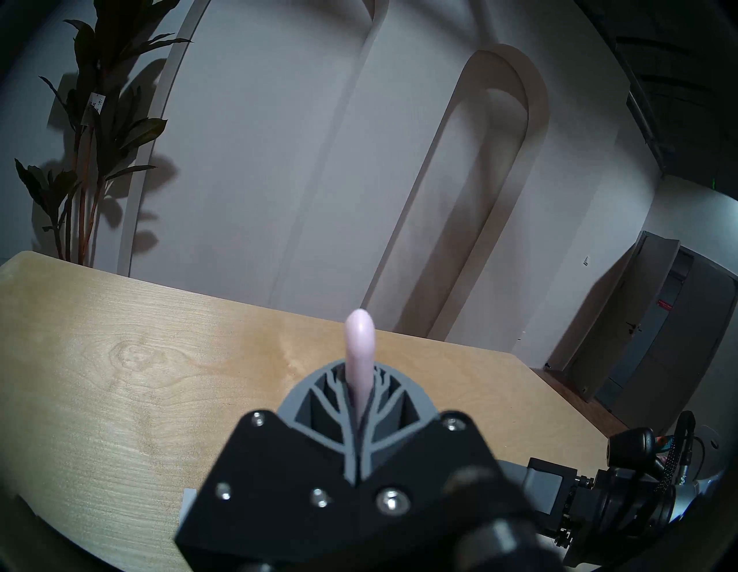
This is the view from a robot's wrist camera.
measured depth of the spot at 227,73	124.4 centimetres
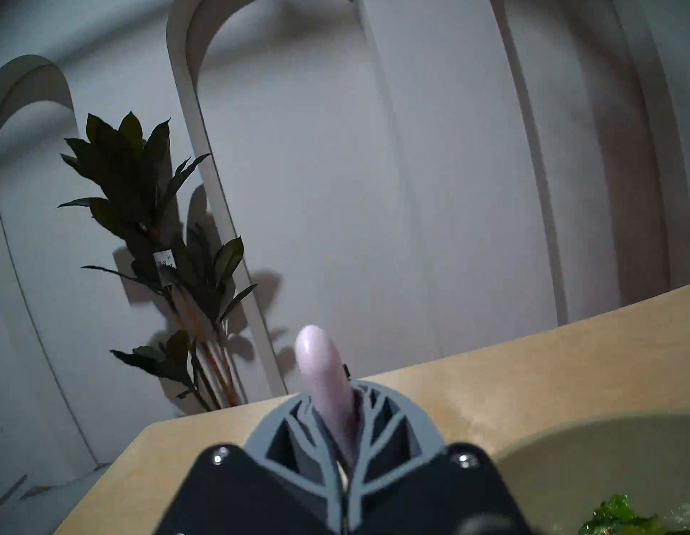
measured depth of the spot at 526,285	161.7 centimetres
